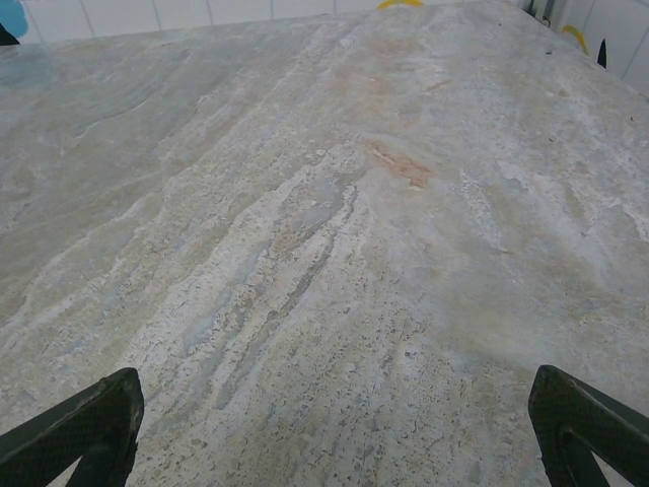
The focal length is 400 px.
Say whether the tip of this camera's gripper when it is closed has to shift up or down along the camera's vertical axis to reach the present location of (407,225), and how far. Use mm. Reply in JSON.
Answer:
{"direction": "up", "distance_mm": 44}

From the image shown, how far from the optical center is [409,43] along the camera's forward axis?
1.197ft

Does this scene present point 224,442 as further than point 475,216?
No

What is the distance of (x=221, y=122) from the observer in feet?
0.925

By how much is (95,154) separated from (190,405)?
20.0 cm

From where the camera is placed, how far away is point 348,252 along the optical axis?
186 millimetres

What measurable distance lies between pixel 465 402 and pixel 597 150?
0.599 ft

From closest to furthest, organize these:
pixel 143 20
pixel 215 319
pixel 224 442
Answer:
1. pixel 224 442
2. pixel 215 319
3. pixel 143 20

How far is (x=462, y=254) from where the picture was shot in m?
0.181

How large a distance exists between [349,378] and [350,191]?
4.24 inches

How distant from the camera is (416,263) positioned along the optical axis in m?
0.179

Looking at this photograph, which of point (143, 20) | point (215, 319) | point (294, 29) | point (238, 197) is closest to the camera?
point (215, 319)

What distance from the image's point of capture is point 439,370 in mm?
143

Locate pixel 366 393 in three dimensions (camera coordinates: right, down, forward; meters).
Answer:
(0.013, 0.052, 0.139)

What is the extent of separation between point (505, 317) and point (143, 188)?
0.204m

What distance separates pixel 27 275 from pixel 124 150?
0.108 m

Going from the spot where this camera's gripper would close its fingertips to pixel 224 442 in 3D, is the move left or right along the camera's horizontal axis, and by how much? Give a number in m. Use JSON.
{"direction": "left", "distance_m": 0.036}

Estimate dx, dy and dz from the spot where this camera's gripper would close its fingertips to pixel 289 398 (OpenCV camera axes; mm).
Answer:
(-16, 19, 44)

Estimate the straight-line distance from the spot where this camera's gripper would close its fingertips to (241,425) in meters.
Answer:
0.056

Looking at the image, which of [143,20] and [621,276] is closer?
[621,276]

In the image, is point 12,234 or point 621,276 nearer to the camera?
point 621,276

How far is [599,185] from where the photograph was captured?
8.22 inches

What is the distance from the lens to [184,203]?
220 mm

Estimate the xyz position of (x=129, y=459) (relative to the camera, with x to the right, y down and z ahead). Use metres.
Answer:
(-0.046, 0.049, 0.090)

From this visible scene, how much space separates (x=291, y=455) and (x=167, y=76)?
1.094ft

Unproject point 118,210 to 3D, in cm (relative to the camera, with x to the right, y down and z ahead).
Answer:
(-11.7, -1.9, 21.9)

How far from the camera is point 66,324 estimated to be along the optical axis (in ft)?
0.548
